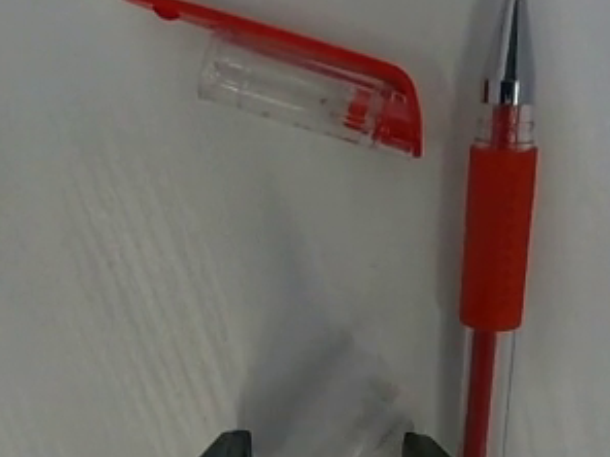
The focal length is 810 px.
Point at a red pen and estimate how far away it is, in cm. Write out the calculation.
Pixel: (503, 155)
Endpoints: (467, 228), (531, 233)
Apparent span = sqrt((531 - 467)^2 + (233 - 228)^2) = 64 px
True span ≈ 1.0 cm
Distance from the camera = focal length * true span / apparent span = 810 * 1.0 / 64 = 12.7 cm
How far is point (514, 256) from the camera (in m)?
0.13
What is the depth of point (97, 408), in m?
0.15
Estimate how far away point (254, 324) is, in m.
0.14
